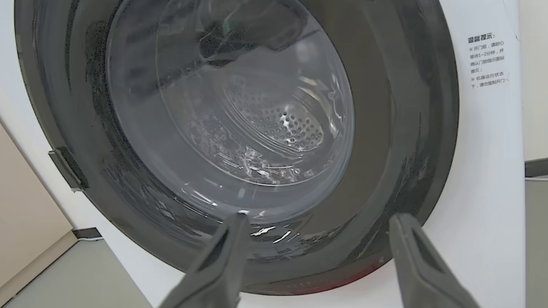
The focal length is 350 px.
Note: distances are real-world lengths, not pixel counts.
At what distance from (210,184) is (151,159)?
0.08m

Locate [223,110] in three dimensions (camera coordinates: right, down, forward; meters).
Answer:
(-0.061, -0.052, 0.446)

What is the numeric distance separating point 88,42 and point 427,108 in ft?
1.17

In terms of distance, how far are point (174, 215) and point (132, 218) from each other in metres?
0.06

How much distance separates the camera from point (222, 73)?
41.9cm

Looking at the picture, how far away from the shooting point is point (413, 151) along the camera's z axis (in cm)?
31.1

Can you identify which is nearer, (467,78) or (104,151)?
(467,78)

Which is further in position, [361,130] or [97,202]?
[97,202]

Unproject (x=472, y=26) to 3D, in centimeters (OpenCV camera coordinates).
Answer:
(16.4, -10.5, 27.6)

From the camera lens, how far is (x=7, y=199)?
1.05 meters

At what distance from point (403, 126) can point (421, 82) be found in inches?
1.64

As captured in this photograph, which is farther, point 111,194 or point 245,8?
point 111,194

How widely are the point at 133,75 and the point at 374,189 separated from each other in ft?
1.01

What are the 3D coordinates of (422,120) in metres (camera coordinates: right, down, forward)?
(0.130, -0.029, 0.297)

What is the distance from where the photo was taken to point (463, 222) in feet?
1.18

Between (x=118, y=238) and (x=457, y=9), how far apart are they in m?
0.56

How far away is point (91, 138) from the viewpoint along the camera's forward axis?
46.6 centimetres

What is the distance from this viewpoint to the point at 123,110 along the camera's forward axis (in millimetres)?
462

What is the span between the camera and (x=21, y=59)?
41.4 centimetres

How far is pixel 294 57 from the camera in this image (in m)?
0.37

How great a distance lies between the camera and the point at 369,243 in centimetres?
36.5
